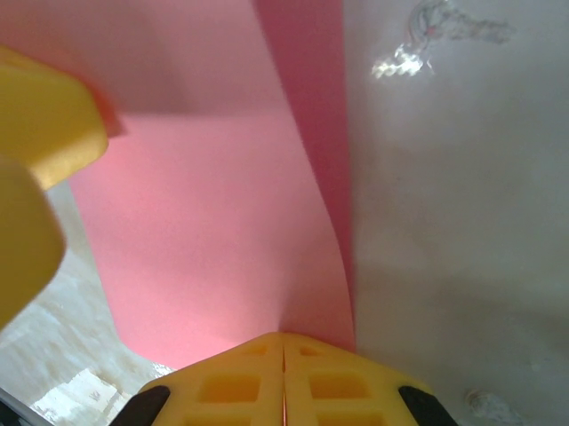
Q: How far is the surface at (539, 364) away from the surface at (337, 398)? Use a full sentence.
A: Going straight from the surface at (539, 364) to the surface at (337, 398) covers 37 millimeters.
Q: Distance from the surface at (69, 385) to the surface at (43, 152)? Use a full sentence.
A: The distance from the surface at (43, 152) to the surface at (69, 385) is 186 millimeters.
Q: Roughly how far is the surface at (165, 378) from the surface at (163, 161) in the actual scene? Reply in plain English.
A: Straight-line distance, the surface at (165, 378) to the surface at (163, 161): 48 millimeters.
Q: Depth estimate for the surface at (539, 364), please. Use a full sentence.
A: The camera depth at the surface at (539, 364) is 60 millimeters.
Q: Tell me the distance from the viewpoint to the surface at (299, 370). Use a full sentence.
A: The distance from the camera to the surface at (299, 370) is 69 millimeters.
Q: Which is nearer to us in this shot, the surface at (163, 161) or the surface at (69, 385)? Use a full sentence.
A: Between the surface at (163, 161) and the surface at (69, 385), the lens is nearest to the surface at (163, 161).
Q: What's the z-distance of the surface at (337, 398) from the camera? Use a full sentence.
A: The surface at (337, 398) appears at a camera distance of 71 millimeters.
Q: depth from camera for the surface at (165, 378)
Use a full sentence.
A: The camera sees the surface at (165, 378) at a depth of 67 millimeters.
